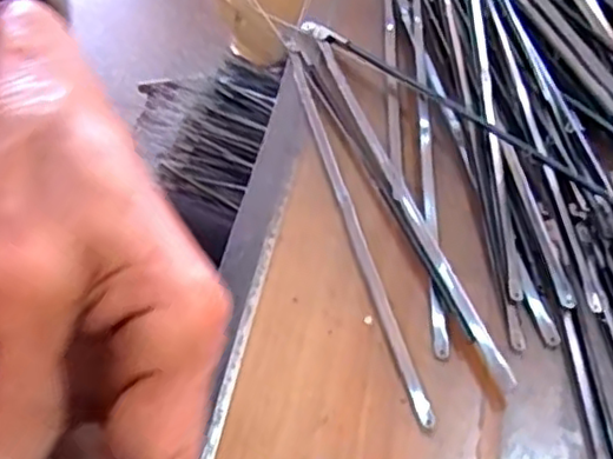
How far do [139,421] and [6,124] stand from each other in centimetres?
8.6

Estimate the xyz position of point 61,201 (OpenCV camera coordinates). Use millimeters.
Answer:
(-61, -7, 192)

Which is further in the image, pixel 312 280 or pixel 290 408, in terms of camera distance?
pixel 312 280

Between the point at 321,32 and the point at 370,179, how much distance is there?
0.082m

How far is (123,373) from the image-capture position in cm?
18.8

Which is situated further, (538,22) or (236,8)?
(236,8)

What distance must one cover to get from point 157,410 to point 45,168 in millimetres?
67

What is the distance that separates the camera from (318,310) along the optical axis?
0.271m

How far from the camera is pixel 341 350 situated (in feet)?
0.859

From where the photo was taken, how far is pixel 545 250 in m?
0.269

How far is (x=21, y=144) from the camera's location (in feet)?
0.651

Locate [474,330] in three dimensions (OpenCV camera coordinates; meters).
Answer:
(0.056, 0.033, 0.252)

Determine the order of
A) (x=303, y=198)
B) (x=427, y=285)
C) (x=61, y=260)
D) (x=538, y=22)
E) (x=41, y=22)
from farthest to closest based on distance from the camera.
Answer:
(x=538, y=22)
(x=303, y=198)
(x=427, y=285)
(x=41, y=22)
(x=61, y=260)

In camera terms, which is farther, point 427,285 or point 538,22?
point 538,22

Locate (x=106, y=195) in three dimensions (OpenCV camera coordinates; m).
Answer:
(-0.051, -0.009, 0.196)

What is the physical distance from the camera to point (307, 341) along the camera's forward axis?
0.869 feet

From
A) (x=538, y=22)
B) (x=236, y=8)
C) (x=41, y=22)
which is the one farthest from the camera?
(x=236, y=8)

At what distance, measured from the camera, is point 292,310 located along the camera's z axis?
0.892ft

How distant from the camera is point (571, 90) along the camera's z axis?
30.5 cm

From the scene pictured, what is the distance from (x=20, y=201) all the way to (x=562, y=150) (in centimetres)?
19.7

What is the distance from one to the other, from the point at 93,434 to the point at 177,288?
59 millimetres

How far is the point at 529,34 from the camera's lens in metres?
0.322

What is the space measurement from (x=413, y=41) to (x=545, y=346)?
15.0 cm
